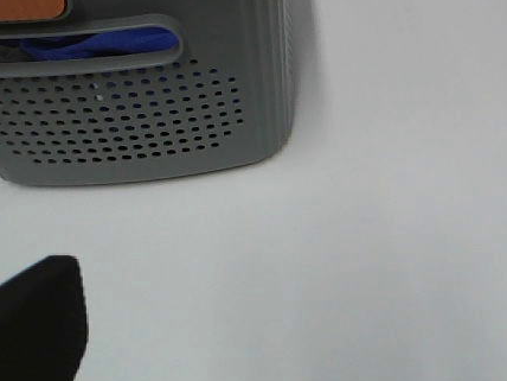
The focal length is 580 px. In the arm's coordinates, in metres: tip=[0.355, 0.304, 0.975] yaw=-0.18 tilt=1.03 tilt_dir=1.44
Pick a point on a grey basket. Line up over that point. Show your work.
Grey basket: pixel (198, 107)
Where the gripper would land: below the image
Gap right in the image ~ -0.087 m
Gap up in the image ~ 0.207 m
Image right, in the arm's axes = (cos(yaw), sin(yaw)) = (cos(-0.18), sin(-0.18)) = (0.984, -0.179)
Image up, in the arm's axes = (-sin(yaw), cos(yaw)) = (0.179, 0.984)
Move = gap right * image right + gap up * image up = -0.087 * (0.984, -0.179) + 0.207 * (0.179, 0.984) = (-0.049, 0.219) m
Goal = tip + move = (0.355, 0.304) + (-0.049, 0.219) = (0.306, 0.523) m
Distance to move = sqrt((-0.049)**2 + 0.219**2) = 0.224 m
Lined up before moving (within 0.02 m)? 0.224 >= 0.02, so no
